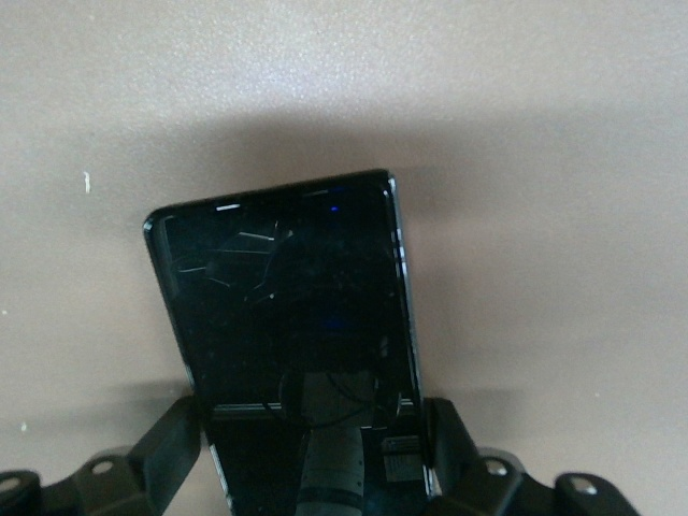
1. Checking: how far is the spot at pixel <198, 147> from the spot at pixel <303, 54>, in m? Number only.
0.038
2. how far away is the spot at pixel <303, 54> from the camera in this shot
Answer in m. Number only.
0.108
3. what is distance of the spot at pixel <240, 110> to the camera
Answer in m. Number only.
0.112
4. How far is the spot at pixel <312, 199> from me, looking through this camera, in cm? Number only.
11.3
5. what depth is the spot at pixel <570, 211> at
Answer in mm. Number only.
122
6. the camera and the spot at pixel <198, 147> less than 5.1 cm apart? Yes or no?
no
